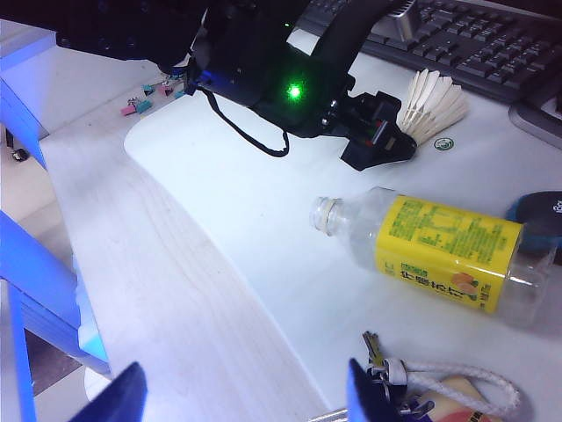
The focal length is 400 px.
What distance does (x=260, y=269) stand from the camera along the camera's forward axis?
36.3 centimetres

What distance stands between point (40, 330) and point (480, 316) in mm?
1092

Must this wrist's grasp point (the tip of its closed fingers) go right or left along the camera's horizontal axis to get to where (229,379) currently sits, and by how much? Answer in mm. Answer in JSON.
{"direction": "left", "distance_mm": 42}

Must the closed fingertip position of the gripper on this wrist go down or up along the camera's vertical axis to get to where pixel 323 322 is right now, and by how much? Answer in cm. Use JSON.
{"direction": "down", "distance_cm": 5.1}

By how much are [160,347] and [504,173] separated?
368 mm

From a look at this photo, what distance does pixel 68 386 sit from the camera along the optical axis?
1261mm

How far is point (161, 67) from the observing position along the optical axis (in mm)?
258

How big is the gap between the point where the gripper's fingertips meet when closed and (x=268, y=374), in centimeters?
28.2

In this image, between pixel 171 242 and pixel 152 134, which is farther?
pixel 152 134

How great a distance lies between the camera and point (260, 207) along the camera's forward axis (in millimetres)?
414

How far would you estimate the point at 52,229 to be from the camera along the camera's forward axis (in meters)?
1.83

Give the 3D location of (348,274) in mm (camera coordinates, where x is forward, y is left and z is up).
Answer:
(336, -53, -55)

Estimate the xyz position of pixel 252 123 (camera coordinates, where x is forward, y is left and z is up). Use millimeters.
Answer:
(513, 43, 111)

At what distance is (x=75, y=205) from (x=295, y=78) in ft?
1.45

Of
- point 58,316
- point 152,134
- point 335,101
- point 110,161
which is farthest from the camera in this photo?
point 58,316

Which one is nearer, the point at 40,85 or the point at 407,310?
the point at 407,310

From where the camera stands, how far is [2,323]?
445 millimetres

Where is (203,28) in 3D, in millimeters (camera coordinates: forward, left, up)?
(255, 52, 115)

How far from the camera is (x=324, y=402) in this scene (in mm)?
278

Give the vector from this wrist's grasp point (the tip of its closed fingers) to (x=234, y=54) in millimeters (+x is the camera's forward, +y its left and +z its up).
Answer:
(160, 24, 136)

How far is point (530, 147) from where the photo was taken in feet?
1.23

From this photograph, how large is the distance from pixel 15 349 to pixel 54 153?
0.37 meters

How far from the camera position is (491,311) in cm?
26.8

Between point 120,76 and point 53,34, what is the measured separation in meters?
0.12

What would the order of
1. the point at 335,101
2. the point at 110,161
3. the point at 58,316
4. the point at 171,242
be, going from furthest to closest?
1. the point at 58,316
2. the point at 110,161
3. the point at 171,242
4. the point at 335,101

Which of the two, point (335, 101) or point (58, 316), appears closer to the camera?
point (335, 101)

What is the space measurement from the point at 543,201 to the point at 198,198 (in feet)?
1.06
